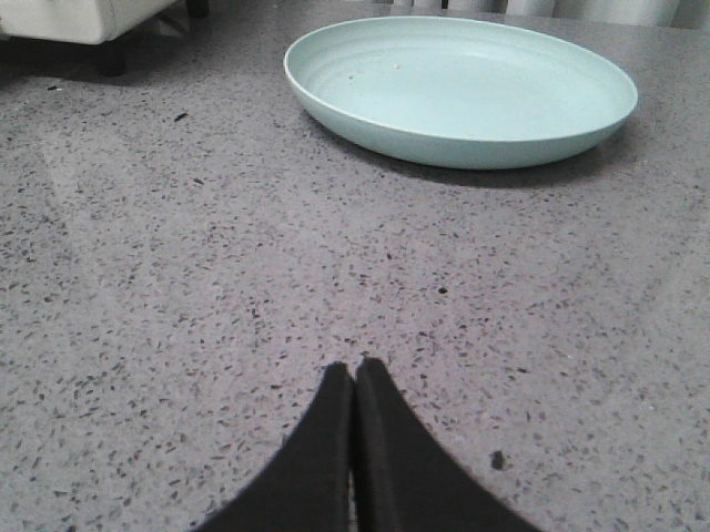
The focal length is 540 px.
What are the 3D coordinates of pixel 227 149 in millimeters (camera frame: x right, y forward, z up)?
(-69, 286, 55)

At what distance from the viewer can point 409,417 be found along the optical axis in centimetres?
8.9

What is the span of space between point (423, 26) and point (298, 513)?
0.40 metres

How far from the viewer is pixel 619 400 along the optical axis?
0.561 feet

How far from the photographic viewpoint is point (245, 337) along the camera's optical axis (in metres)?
0.18

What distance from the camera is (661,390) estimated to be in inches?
6.89

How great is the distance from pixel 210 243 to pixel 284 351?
0.07m

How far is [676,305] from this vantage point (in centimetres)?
20.8

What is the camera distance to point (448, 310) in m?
0.20

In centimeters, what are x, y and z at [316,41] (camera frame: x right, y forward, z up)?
(-2.8, 36.0, 14.1)

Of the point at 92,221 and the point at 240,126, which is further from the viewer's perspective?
the point at 240,126

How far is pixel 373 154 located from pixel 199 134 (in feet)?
0.32

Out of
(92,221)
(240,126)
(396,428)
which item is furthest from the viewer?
(240,126)

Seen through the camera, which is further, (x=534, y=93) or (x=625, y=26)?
(x=625, y=26)

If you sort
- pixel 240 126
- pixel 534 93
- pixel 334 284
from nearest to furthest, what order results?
1. pixel 334 284
2. pixel 240 126
3. pixel 534 93

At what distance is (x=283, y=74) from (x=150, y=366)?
26.0cm

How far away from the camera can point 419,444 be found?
80mm

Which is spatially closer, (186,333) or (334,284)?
(186,333)

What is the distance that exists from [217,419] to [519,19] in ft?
1.64

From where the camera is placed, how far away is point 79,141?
11.14 inches

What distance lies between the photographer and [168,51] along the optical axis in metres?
0.40

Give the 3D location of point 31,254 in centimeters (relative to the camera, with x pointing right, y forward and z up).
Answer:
(-12.6, 21.1, 0.0)

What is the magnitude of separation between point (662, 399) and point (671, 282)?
65mm
